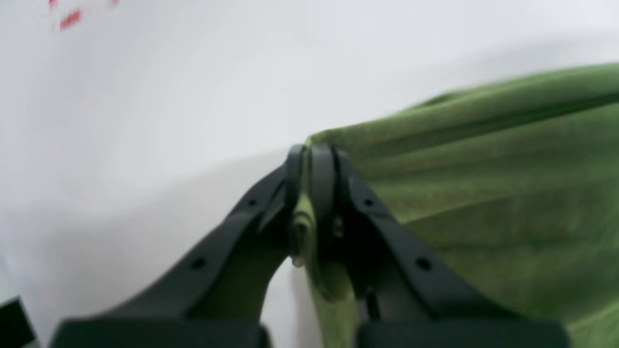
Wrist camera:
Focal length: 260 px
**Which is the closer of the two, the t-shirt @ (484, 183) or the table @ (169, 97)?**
t-shirt

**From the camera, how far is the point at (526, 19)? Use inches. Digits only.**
5.2

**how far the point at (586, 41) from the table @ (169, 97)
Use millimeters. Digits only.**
241

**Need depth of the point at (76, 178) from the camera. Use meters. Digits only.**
0.206

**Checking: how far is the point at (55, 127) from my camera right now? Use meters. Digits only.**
0.204

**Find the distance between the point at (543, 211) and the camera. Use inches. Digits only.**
5.4

